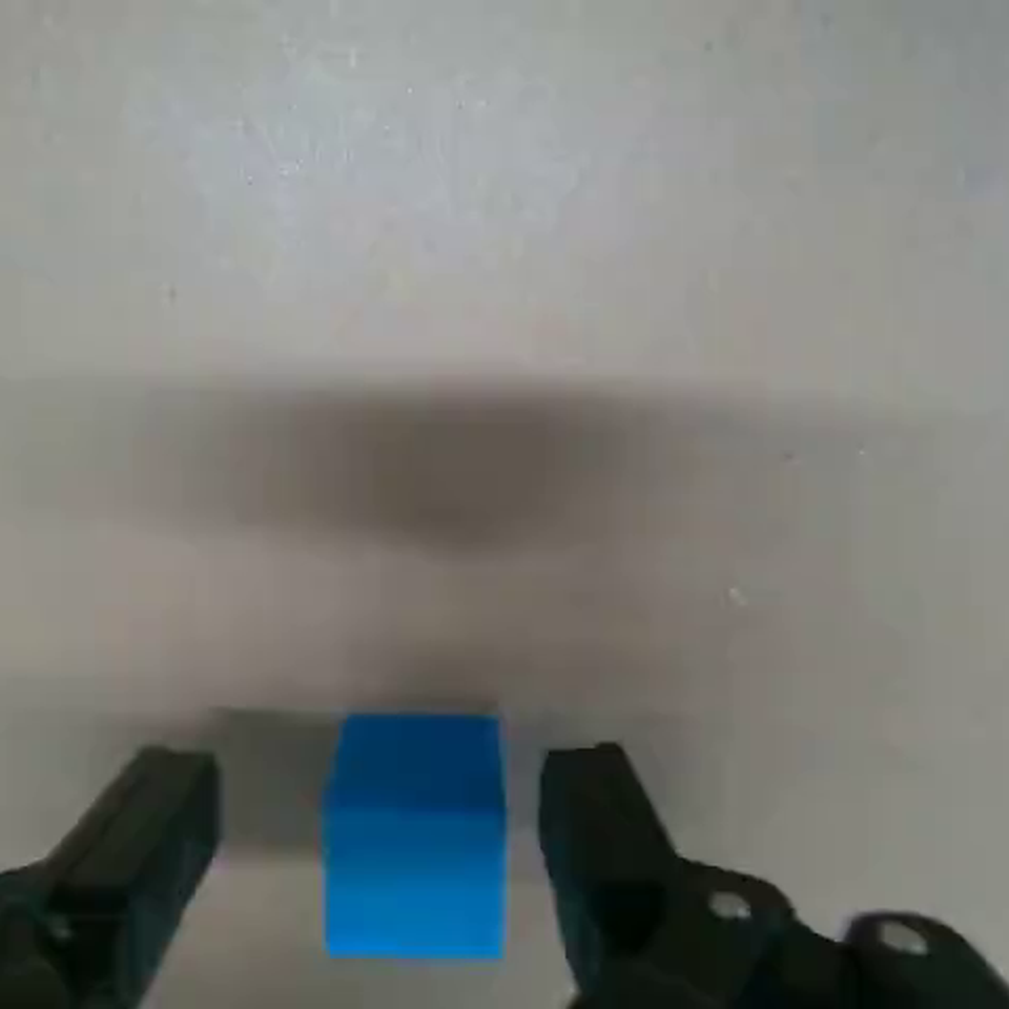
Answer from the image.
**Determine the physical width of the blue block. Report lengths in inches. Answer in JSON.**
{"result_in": 1.3}

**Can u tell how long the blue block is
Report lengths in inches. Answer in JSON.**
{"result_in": 1.9}

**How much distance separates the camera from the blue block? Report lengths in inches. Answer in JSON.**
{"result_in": 6.0}

